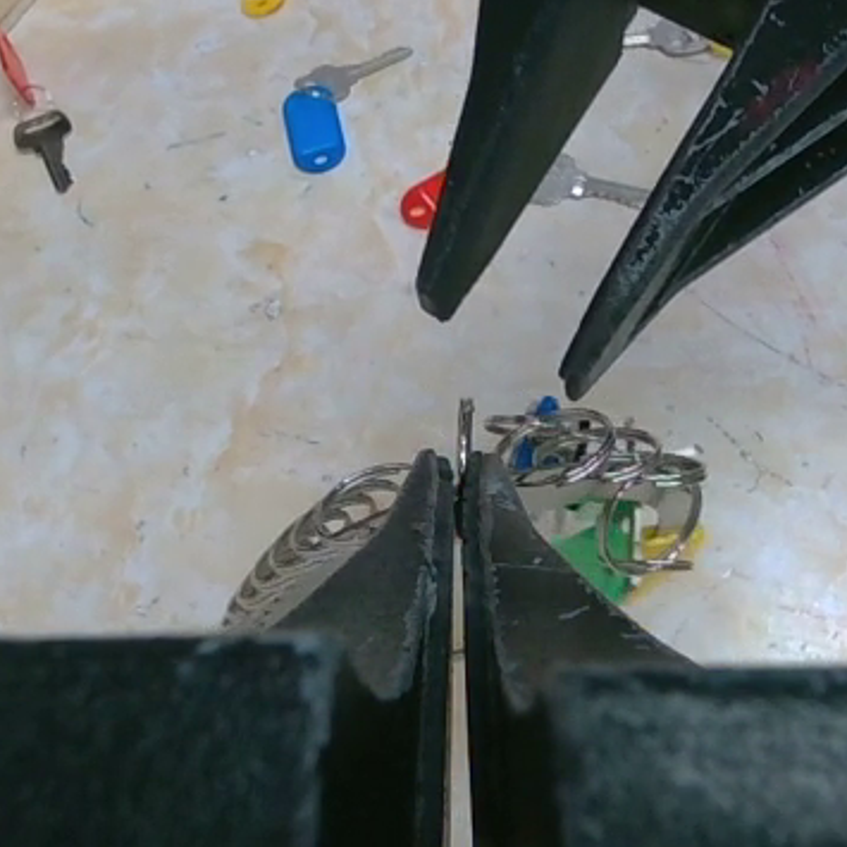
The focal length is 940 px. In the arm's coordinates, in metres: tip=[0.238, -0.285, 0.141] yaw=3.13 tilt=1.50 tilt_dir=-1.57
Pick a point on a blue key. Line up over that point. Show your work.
Blue key: pixel (311, 118)
Where the gripper would land: (549, 705)
Error right in the image ≈ -0.085 m
Error up in the image ≈ 0.234 m
Image right, in the arm's axes = (cos(yaw), sin(yaw)) = (cos(3.13), sin(3.13)) = (-1.000, 0.012)
Image up, in the arm's axes = (-sin(yaw), cos(yaw)) = (-0.012, -1.000)
Move = error right * image right + error up * image up = -0.085 * (-1.000, 0.012) + 0.234 * (-0.012, -1.000) = (0.082, -0.235) m
Goal = tip + move = (0.238, -0.285) + (0.082, -0.235) = (0.320, -0.520) m
Length of the move = sqrt(0.082^2 + (-0.235)^2) = 0.249 m
Lined up before the move (within 0.02 m)? 0.249 >= 0.02, so no
